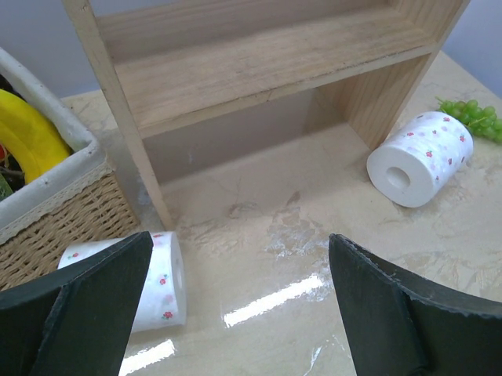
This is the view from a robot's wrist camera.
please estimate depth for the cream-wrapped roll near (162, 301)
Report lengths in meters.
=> 0.313 m
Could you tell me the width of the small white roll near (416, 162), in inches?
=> 4.0 in
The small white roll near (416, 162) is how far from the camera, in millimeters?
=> 422 mm
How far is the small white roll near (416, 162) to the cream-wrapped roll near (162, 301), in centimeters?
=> 37.0 cm
